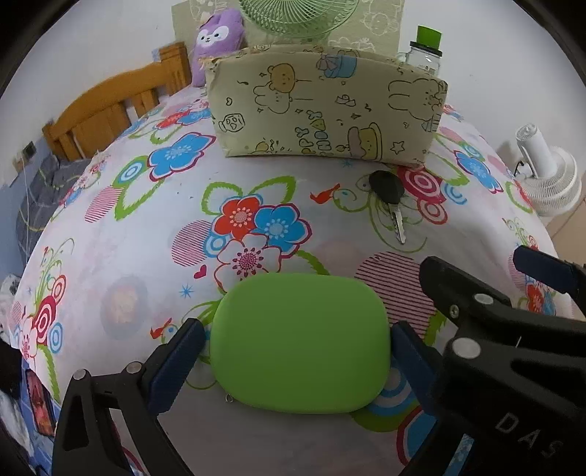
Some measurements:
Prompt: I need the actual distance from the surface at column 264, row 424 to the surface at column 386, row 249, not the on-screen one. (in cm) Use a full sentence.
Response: A string stretched from the surface at column 264, row 424 to the surface at column 386, row 249 would measure 12.8 centimetres.

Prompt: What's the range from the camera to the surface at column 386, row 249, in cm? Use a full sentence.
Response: The distance between the lens and the surface at column 386, row 249 is 14.2 centimetres.

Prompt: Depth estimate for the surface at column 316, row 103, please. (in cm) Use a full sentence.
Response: The camera is separated from the surface at column 316, row 103 by 14.5 centimetres.

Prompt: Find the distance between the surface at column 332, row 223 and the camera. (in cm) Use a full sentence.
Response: In camera coordinates, the surface at column 332, row 223 has a depth of 15.4 centimetres.

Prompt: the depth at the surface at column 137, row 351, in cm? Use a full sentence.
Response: Along the camera's viewing axis, the surface at column 137, row 351 is 10.4 centimetres out.

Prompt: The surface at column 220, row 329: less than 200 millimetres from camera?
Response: yes

